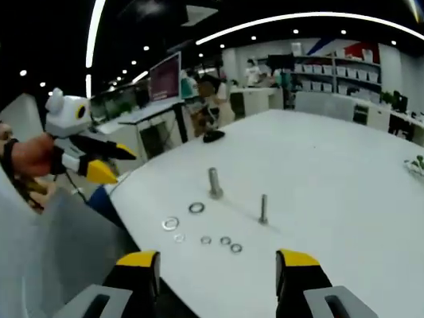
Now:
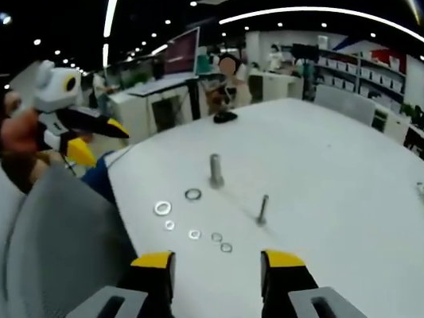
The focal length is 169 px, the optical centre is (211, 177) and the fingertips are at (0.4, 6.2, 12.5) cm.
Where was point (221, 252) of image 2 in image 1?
[232, 254]
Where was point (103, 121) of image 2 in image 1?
[111, 145]
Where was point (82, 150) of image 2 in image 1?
[102, 170]
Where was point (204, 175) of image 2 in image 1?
[203, 189]
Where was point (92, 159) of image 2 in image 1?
[112, 177]
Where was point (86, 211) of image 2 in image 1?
[97, 235]
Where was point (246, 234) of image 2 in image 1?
[252, 234]
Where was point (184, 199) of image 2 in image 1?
[188, 213]
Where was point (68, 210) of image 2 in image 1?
[82, 233]
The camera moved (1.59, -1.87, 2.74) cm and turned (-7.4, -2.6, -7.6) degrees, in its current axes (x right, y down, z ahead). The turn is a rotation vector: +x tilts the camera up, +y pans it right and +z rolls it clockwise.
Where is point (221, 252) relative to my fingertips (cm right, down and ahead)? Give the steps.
In image 1: (232, 254)
Lens distortion: small
With the camera's turn undone = (232, 254) rotated by (7.4, 2.6, 7.6) degrees = (230, 232)
Parallax in y = 232 - 252 = -20 px
Pixels from centre = 232 - 177 = 55 px
Depth = (focal length · move down - pixels from centre · move ahead) / parallax = (169 · (-1.87) - 55 · 2.74) / (-20) = (-316.03 - 150.7) / (-20) = -466.73 / (-20) = 23.3 cm
Right of the camera ≈ 1.6 cm
Down from the camera ≈ 11.2 cm
Offset = (right, down, depth) - fingertips = (1.6, 11.2, 23.3) - (0.4, 6.2, 12.5) = (1.2, 5.0, 10.8) cm
Is that point where the fingertips would close? no
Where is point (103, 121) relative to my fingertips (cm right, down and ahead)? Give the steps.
In image 1: (111, 145)
Lens distortion: too large to triangulate
Depth ≈ 23.4 cm
Right of the camera ≈ -18.5 cm
Down from the camera ≈ -9.7 cm
Offset = (right, down, depth) - fingertips = (-18.5, -9.7, 23.4) - (0.4, 6.2, 12.5) = (-18.9, -15.9, 10.9) cm
Is that point where the fingertips would close? no
